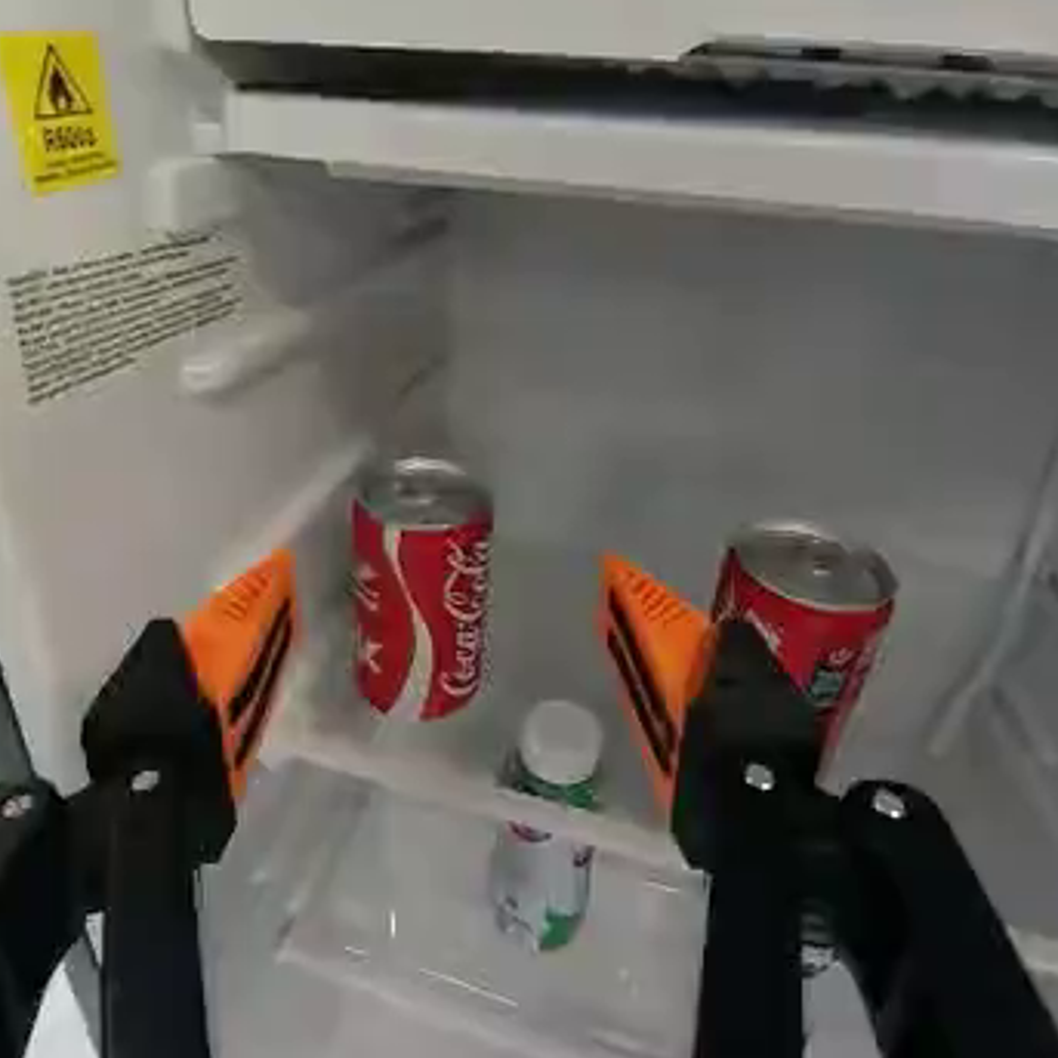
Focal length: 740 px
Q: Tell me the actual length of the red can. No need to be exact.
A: approximately 0.11 meters
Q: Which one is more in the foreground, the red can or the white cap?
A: the red can
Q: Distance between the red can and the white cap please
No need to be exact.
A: approximately 0.13 meters
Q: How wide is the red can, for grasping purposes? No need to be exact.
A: approximately 0.06 meters
